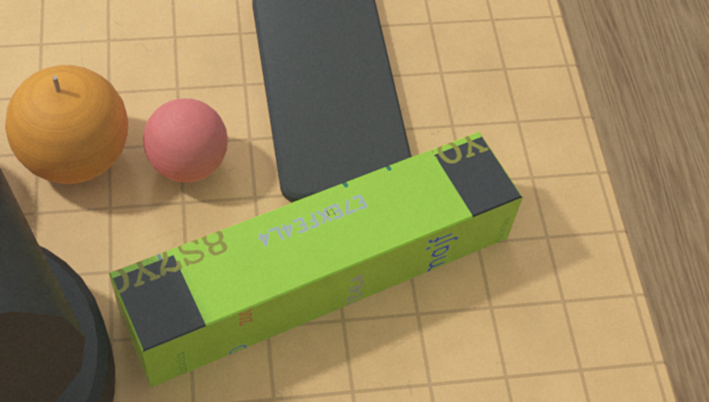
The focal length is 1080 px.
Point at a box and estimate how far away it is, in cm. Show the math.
Position in the image: (313, 256)
Opposite edges: (127, 331), (506, 173)
Apparent size = √((506 - 127)² + (331 - 173)²) = 411 px
Physical size ≈ 19.5 cm
Distance from the camera = focal length × physical size / apparent size = 1080 × 19.5 / 411 = 51.2 cm
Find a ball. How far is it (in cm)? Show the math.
Position in the image: (185, 140)
Opposite edges: (155, 110), (214, 169)
Apparent size = √((214 - 155)² + (169 - 110)²) = 83 px
Physical size ≈ 4.1 cm
Distance from the camera = focal length × physical size / apparent size = 1080 × 4.1 / 83 = 53.3 cm
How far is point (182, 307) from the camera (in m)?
0.479
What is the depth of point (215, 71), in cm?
60.2
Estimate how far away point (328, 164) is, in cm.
56.4
